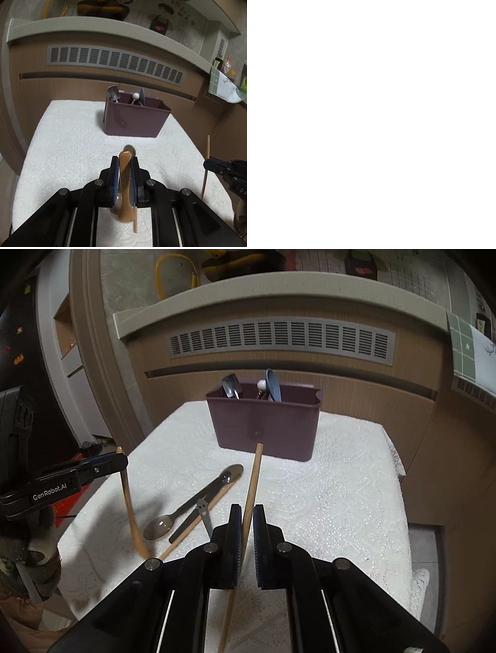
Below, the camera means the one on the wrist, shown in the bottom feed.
Could you estimate how much farther point [324, 385] is from the camera than the white-tipped utensil at [261, 384]? Answer: 3.5 inches
Check whether point [371, 562] lies at a greater depth than the white cloth at [341, 498]. (yes/no) Answer: no
Pick the nearer of the metal spoon at [231, 385] and the purple utensil caddy at [263, 423]. Answer: the purple utensil caddy
How far into the scene is point [125, 332], counting from the camera? Answer: 16.6 inches
Tell me the distance from the camera to point [395, 403]. Answer: 13.2 inches
how far apart the white-tipped utensil at [261, 384] and the purple utensil caddy at [263, 423] Answer: 2.9 inches
